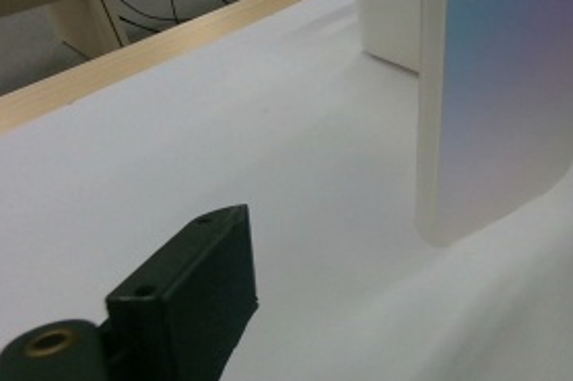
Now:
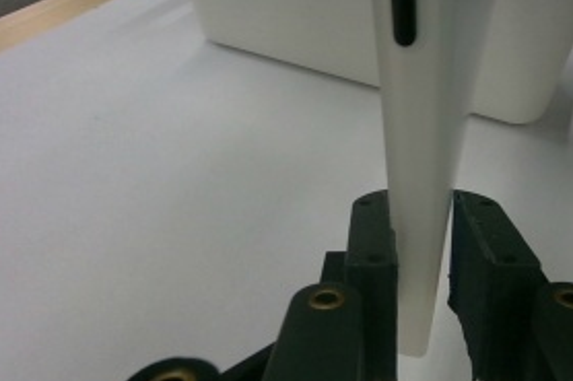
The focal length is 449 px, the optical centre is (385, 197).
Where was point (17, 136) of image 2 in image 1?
[204, 119]
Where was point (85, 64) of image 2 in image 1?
[260, 63]
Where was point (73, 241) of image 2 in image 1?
hidden
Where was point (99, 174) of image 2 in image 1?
[264, 159]
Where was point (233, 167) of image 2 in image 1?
[378, 171]
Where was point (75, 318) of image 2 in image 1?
hidden
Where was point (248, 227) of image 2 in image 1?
[386, 228]
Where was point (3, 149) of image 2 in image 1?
[193, 128]
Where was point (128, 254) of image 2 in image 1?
[282, 234]
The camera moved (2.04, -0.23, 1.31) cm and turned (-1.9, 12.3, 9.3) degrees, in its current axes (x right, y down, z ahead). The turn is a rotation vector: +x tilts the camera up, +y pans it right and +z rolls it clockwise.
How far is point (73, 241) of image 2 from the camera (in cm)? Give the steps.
In image 1: hidden, so can't triangulate
Depth: about 21.8 cm
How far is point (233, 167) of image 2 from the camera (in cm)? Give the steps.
In image 1: (378, 171)
Lens distortion: small
Corrected for the turn = (378, 171) rotated by (1.9, -12.3, -9.3) degrees = (274, 165)
Shift in x = 274 - 233 = 41 px
Pixels from centre = 274 - 385 = -111 px
Depth = (focal length * move right - pixels from centre * move ahead) / shift = (449 * 2.04 - (-111) * 1.31) / 41 = (915.96 - (-145.41)) / 41 = 1061.37 / 41 = 25.9 cm
